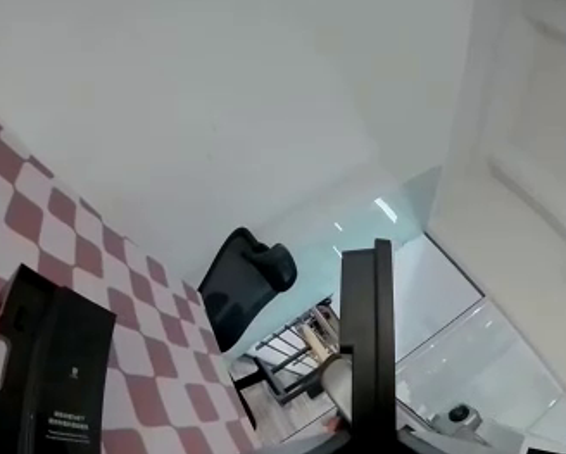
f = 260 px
**Question:** What distance is the spot at x=220, y=278 from the camera at? (Unit: m) Leave out the unit.
**Answer:** 1.16

**Question:** What distance is the spot at x=420, y=69 from the camera at? (Unit: m) Leave out the unit.
**Answer:** 1.23

**Question:** What distance is the spot at x=489, y=277 from the camera at? (Unit: m) Leave out the unit.
**Answer:** 1.77

**Question:** What distance is the spot at x=465, y=199 from the camera at? (Unit: m) Leave out the unit.
**Answer:** 2.24

**Question:** What distance is the spot at x=487, y=403 from the camera at? (Unit: m) Leave out the unit.
**Answer:** 1.27

**Question:** What distance is the spot at x=459, y=107 from the camera at? (Unit: m) Leave out the unit.
**Answer:** 1.66

**Question:** Taking depth into account, what's the distance between the spot at x=420, y=69 and the spot at x=220, y=278? (Unit: m) Leave out the unit.
**Answer:** 1.42

**Question:** what depth is the spot at x=301, y=370 at
(Unit: m) Leave out the unit.
**Answer:** 3.09

